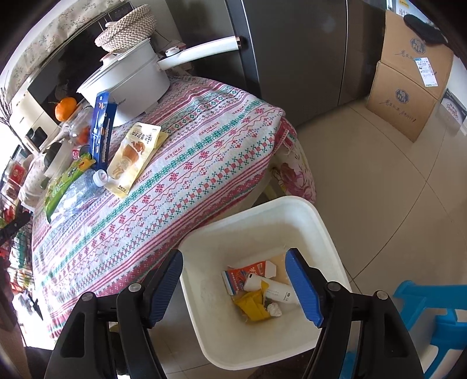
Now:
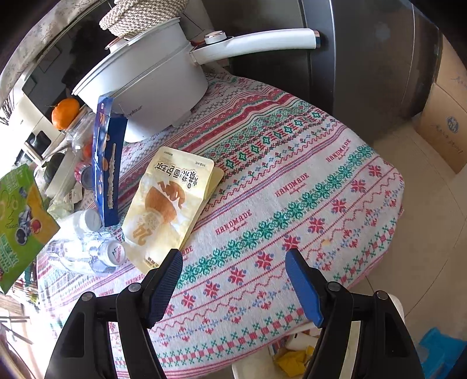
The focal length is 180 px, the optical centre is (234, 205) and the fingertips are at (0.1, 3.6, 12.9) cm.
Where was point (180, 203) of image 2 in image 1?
[142, 152]
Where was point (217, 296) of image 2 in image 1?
[162, 190]
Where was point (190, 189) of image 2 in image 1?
[148, 143]
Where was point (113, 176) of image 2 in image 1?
[106, 139]
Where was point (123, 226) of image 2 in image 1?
[108, 169]
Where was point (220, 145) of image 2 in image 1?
[173, 118]
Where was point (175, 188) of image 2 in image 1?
[140, 145]
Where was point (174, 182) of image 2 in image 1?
[140, 142]
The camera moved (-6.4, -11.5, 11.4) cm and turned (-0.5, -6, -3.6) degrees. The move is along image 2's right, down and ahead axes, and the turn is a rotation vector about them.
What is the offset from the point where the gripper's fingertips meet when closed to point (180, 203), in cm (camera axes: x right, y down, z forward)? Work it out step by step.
Match in image 1: (142, 152)
Lens distortion: too large to triangulate
Estimated depth ≈ 19.1 cm
Right of the camera ≈ -5.9 cm
Down from the camera ≈ -0.2 cm
Offset = (right, down, depth) − fingertips = (-5.9, -0.2, 19.1) − (0.1, 3.6, 12.9) = (-6.0, -3.8, 6.2) cm
Between the fingers? no
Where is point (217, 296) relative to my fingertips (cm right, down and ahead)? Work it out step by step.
Match in image 1: (162, 190)
Lens distortion: too large to triangulate
Estimated depth ≈ 15.1 cm
Right of the camera ≈ -1.6 cm
Down from the camera ≈ 8.5 cm
Offset = (right, down, depth) − fingertips = (-1.6, 8.5, 15.1) − (0.1, 3.6, 12.9) = (-1.7, 4.9, 2.2) cm
Between the fingers? no
